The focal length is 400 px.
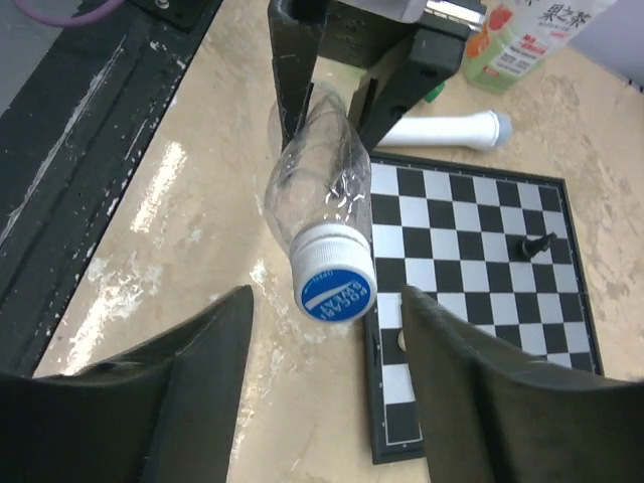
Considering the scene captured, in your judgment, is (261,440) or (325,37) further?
(261,440)

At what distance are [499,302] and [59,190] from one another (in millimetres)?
454

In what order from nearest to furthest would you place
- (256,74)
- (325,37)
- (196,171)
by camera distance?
(325,37)
(196,171)
(256,74)

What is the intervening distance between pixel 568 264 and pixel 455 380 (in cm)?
50.2

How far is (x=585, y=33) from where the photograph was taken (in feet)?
2.244

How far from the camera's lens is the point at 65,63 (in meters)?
0.363

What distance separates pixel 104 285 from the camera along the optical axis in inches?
13.24

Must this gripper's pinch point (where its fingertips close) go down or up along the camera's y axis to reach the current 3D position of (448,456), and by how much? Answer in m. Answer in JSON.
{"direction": "down", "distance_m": 0.030}

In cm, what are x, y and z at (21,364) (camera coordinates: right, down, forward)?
(-23.7, 9.0, 30.1)

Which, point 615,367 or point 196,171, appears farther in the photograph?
point 615,367

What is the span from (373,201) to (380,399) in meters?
0.200

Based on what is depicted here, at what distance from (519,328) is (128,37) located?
1.706ft

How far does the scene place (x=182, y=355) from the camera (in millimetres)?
82

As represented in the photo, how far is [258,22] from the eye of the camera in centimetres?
45.6

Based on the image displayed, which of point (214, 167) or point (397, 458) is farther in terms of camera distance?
point (214, 167)

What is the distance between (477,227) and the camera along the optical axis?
1.523 feet

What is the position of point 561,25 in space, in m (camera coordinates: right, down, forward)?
(0.264, -0.253, 0.445)

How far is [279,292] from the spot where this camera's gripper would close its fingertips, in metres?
0.243

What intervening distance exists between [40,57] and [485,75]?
507mm

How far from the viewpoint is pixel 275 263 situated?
1.288ft

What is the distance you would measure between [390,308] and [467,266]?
111mm

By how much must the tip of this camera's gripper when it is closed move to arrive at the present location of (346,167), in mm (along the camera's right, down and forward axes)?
(9, -53, 24)

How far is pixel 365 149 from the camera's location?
19.4 cm

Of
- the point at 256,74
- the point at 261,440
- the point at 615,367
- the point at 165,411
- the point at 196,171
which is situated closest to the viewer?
the point at 165,411

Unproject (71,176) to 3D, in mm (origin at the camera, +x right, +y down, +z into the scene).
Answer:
(-227, -62, 344)

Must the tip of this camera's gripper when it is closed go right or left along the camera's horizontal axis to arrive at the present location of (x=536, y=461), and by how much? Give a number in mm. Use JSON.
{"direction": "right", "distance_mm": 32}

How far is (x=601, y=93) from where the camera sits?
659mm
